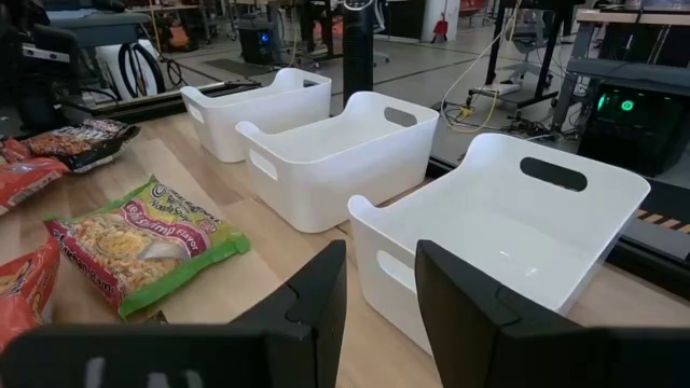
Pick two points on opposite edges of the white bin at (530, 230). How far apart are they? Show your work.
Actual size ~ 23.0 cm
Edge pixels: (360, 271), (648, 187)
Size in pixels = sqrt((648 - 360)**2 + (271 - 187)**2) = 300 px
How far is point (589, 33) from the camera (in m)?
2.344
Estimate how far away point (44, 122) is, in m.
0.534
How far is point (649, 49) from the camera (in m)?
2.065
